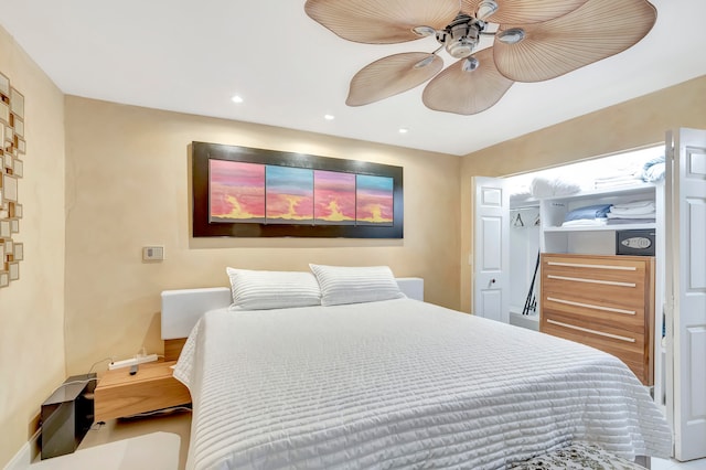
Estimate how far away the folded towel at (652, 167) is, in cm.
240.2
